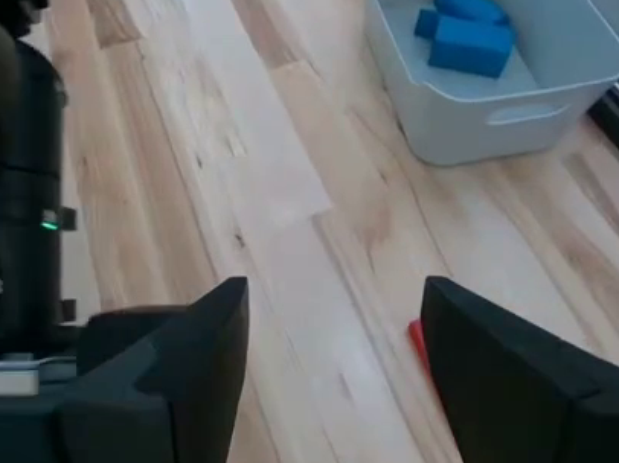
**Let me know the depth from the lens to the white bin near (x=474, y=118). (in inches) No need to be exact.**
In this image, the depth of the white bin near (x=474, y=118) is roughly 13 in.

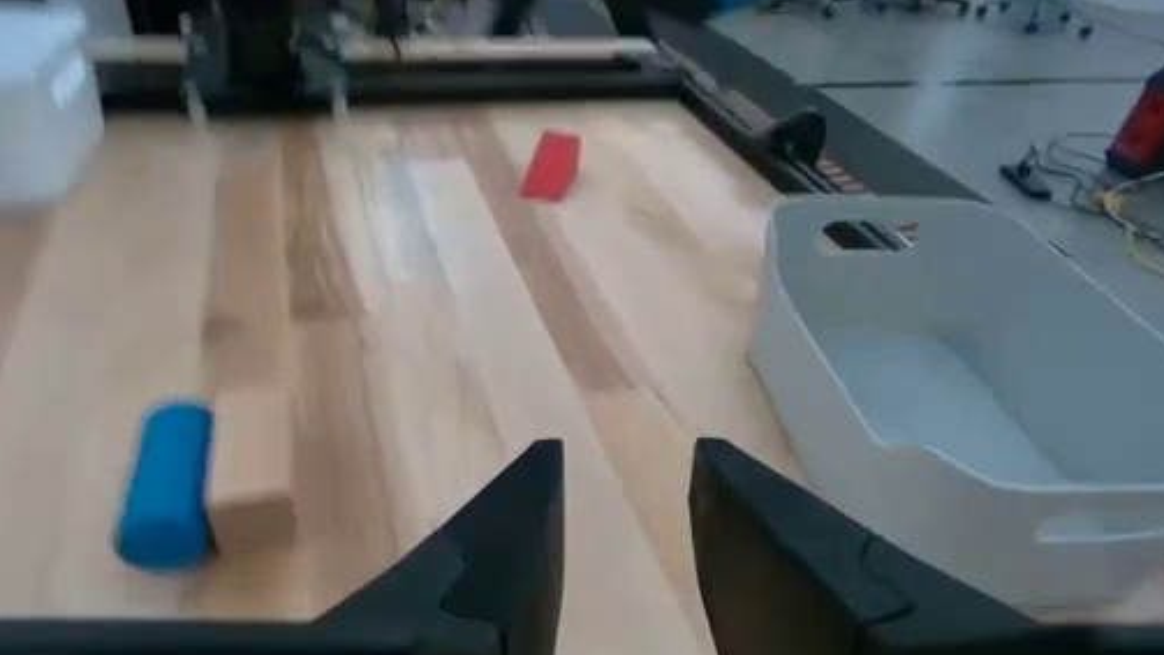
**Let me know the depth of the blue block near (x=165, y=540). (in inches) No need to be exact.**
In this image, the depth of the blue block near (x=165, y=540) is roughly 10 in.

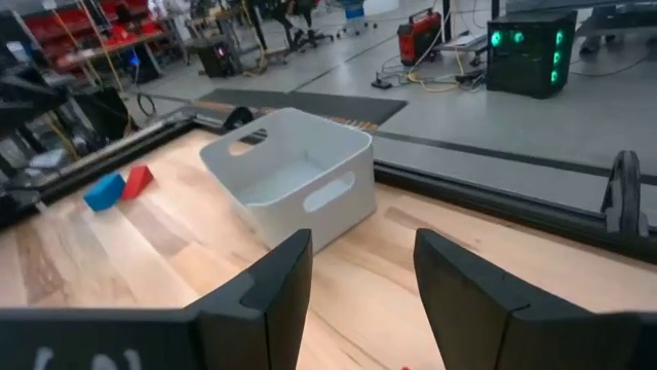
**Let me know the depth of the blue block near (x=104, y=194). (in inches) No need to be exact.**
In this image, the depth of the blue block near (x=104, y=194) is roughly 20 in.

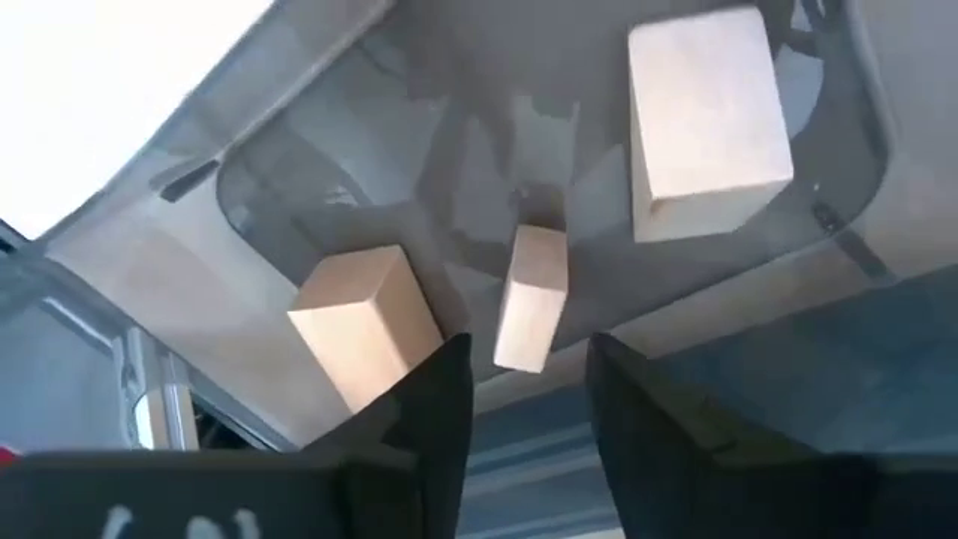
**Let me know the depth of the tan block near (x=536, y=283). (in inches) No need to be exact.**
In this image, the depth of the tan block near (x=536, y=283) is roughly 5 in.

